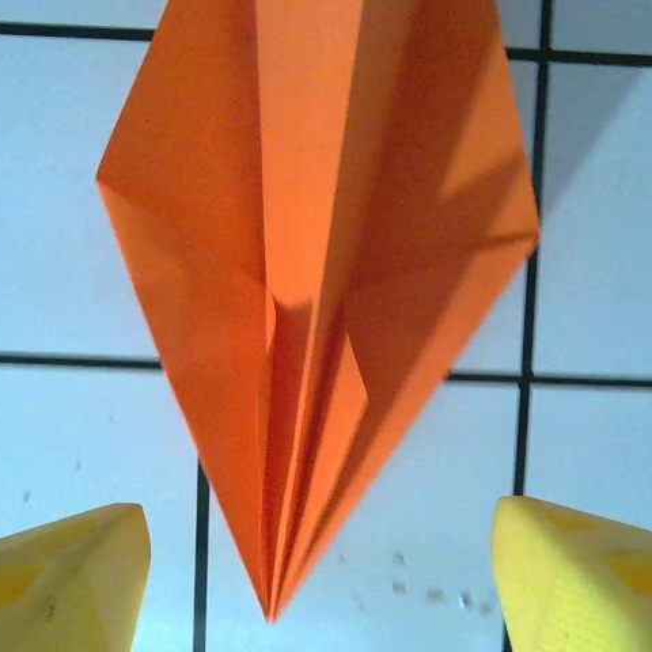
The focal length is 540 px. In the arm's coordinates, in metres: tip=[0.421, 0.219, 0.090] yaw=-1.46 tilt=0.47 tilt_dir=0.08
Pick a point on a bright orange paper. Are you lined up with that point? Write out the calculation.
Bright orange paper: at (313, 326)
Where the gripper would land: (312, 461)
Error right in the image ≈ 0.001 m
Error up in the image ≈ 0.036 m
Image right, in the arm's axes = (cos(yaw), sin(yaw)) = (cos(-1.46), sin(-1.46)) = (0.111, -0.994)
Image up, in the arm's axes = (-sin(yaw), cos(yaw)) = (0.994, 0.111)
Move = error right × image right + error up × image up = 0.001 × (0.111, -0.994) + 0.036 × (0.994, 0.111) = (0.036, 0.003) m
Target = tip + move = (0.421, 0.219) + (0.036, 0.003) = (0.457, 0.222) m
Length of the move = √(0.036² + 0.003²) = 0.036 m
Lined up (within 0.02 m)? 0.036 ≥ 0.02, so no
